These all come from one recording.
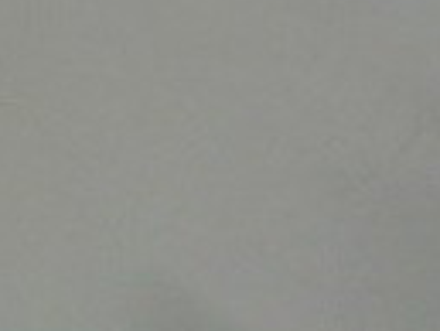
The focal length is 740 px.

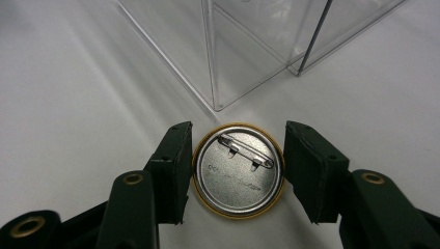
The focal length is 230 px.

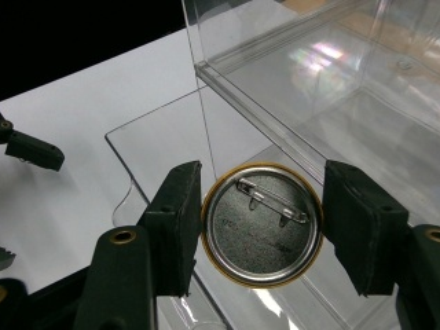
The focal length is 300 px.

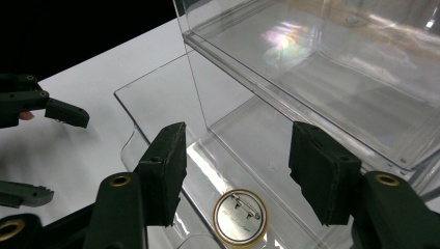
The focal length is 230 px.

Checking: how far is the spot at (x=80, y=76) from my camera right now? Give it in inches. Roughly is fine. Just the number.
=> 13
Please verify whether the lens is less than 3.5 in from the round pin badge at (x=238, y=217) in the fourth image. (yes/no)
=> No
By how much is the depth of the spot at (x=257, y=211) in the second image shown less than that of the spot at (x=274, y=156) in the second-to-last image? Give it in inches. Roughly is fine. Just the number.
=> 7
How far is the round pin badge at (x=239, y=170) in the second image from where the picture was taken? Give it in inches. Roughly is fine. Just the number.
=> 4
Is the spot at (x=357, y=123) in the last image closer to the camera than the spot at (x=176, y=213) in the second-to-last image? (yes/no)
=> No
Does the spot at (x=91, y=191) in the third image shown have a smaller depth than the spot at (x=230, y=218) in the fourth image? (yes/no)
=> No
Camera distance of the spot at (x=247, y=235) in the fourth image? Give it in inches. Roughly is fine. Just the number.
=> 7
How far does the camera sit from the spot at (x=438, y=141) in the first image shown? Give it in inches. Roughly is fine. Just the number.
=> 6
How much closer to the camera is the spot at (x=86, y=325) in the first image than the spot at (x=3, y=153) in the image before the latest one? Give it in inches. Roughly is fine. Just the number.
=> 7
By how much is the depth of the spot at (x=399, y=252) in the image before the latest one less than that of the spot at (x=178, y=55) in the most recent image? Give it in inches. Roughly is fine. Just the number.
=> 11
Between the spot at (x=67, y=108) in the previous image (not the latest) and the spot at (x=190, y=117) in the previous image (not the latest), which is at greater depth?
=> spot at (x=67, y=108) in the previous image (not the latest)
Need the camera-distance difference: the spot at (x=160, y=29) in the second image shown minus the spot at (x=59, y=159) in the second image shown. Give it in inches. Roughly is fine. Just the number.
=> 2
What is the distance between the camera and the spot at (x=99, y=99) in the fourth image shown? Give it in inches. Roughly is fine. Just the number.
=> 12
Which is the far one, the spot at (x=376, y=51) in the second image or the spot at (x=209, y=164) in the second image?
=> spot at (x=376, y=51) in the second image
